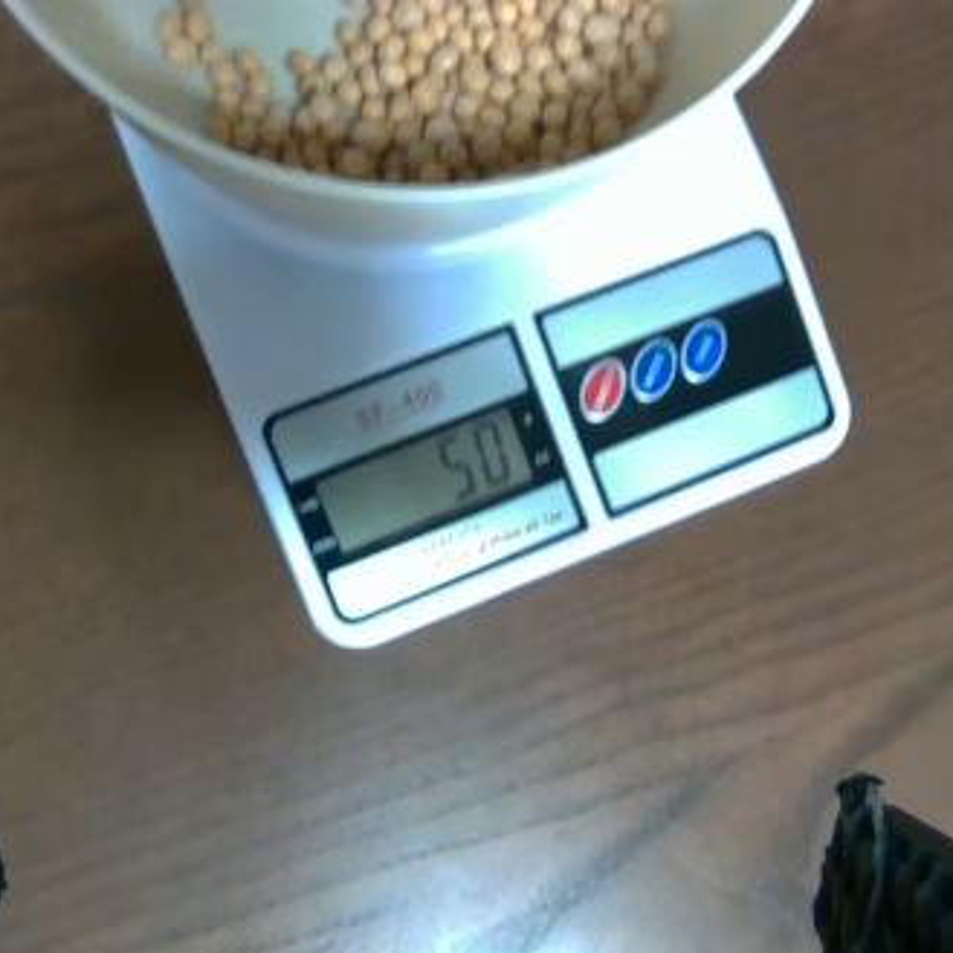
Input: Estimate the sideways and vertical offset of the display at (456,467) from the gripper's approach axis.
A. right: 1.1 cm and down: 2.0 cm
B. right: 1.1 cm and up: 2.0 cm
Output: A
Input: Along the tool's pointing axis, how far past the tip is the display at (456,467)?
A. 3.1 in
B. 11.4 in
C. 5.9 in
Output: C
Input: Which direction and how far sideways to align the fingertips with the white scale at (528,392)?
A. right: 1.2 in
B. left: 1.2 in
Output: A
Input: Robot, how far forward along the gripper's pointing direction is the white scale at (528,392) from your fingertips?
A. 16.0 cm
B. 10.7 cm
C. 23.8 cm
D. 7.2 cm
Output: A
